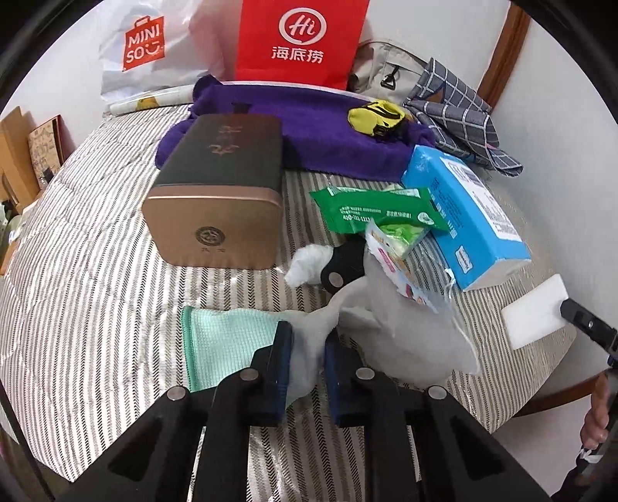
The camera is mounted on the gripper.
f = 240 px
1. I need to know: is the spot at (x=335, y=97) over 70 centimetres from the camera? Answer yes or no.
No
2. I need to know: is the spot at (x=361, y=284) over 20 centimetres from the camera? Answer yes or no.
No
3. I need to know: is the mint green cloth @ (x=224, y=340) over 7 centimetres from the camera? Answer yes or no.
Yes
